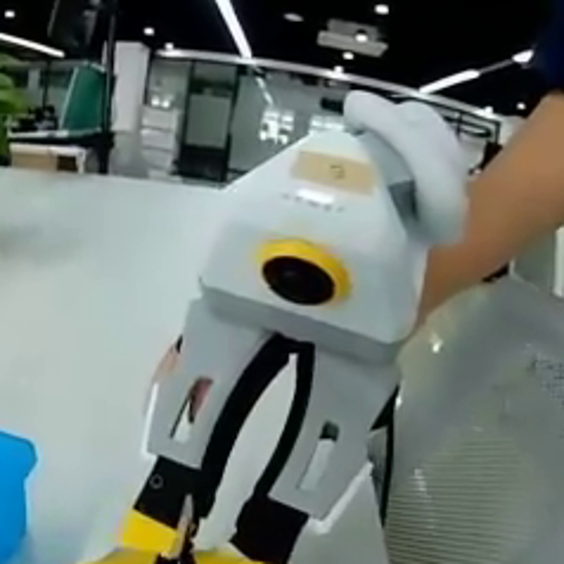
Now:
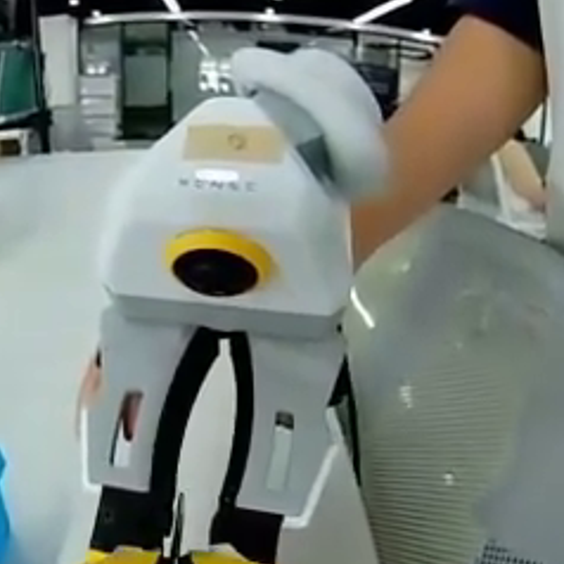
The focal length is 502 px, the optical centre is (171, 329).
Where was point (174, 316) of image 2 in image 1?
[254, 317]
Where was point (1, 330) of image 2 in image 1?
[41, 333]
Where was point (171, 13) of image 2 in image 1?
[242, 57]
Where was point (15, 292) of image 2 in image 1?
[60, 300]
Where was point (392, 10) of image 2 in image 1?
[457, 83]
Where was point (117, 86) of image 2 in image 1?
[178, 122]
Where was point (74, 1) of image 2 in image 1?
[149, 30]
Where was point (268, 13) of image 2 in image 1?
[337, 70]
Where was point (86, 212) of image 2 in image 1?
[138, 236]
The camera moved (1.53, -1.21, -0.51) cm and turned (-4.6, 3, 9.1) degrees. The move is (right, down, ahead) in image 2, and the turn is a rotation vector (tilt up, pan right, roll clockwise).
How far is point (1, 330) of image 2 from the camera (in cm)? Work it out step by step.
In image 1: (41, 333)
Lens distortion: too large to triangulate
Estimated depth ≈ 46.2 cm
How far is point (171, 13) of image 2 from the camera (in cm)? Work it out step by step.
In image 1: (242, 57)
Lens distortion: too large to triangulate
Estimated depth ≈ 466.8 cm
